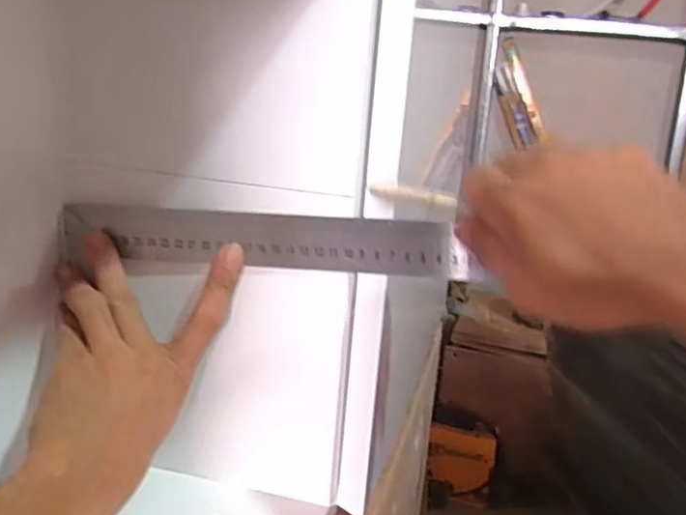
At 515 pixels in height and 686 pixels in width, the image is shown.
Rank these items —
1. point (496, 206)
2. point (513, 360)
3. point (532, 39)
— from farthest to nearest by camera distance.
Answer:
point (532, 39) > point (513, 360) > point (496, 206)

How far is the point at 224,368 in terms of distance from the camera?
1.570 feet

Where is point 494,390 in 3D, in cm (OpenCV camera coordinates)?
(38.2, 33.6, 162.5)

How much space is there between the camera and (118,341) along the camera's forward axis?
0.409 metres

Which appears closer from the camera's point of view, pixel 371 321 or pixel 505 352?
pixel 371 321

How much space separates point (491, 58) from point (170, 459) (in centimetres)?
177.6

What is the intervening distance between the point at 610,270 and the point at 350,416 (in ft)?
0.831

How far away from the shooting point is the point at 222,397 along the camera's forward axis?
1.576 feet

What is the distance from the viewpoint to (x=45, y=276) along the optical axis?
460mm

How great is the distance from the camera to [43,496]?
13.35 inches

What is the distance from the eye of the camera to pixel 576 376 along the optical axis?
1095 millimetres

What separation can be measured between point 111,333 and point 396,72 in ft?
0.794

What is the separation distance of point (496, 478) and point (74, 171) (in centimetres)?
141.8

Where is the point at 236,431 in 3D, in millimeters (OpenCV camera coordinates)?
(-78, 127, 482)

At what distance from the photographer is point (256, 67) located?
16.95 inches

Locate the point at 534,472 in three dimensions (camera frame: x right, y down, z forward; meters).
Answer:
(0.463, 0.520, 1.556)

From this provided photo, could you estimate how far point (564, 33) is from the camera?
198.8 cm

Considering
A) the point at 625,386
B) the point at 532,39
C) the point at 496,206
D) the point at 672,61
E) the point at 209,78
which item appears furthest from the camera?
the point at 532,39

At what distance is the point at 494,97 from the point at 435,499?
1202mm

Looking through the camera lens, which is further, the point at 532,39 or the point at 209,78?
the point at 532,39

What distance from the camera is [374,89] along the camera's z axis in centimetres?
41.4

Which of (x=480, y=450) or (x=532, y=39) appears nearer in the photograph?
(x=480, y=450)

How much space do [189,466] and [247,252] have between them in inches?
6.56
